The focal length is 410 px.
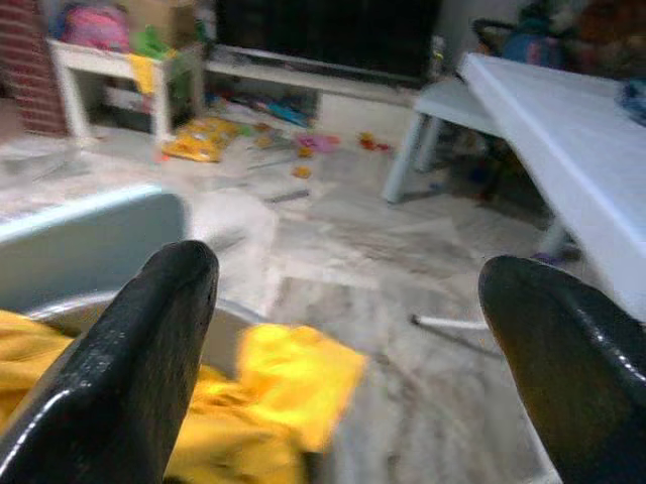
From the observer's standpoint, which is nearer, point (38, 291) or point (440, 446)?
point (38, 291)

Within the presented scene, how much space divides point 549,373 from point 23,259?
16.35 inches

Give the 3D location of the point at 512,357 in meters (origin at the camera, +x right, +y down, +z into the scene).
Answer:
(0.042, 0.025, 0.090)

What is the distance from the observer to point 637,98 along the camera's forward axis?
2.104 ft

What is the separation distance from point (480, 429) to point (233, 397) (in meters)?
0.865

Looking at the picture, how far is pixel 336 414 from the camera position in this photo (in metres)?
0.322

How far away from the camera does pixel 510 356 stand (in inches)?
3.58

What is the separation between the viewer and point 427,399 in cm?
104.1

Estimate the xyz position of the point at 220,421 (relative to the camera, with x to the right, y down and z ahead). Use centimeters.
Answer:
(-7.5, 12.9, 29.3)

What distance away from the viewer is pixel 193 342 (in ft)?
0.276

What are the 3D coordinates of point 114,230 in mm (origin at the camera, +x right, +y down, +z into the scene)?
(-216, -13, 419)

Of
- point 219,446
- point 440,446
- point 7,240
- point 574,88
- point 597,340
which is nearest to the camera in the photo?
point 597,340

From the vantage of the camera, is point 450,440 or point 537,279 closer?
point 537,279

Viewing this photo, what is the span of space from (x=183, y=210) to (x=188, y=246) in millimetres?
413

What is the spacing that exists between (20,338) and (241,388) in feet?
0.572

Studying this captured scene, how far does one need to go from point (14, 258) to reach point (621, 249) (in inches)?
20.28

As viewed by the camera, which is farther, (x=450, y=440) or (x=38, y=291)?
(x=450, y=440)

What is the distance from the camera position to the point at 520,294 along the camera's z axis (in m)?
0.084

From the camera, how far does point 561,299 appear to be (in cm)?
7.4

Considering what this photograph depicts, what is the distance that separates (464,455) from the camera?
0.939m

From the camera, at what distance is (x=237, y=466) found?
0.958ft

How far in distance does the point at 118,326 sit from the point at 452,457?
104.4 centimetres

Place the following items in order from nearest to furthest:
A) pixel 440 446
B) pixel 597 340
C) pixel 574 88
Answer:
pixel 597 340
pixel 574 88
pixel 440 446
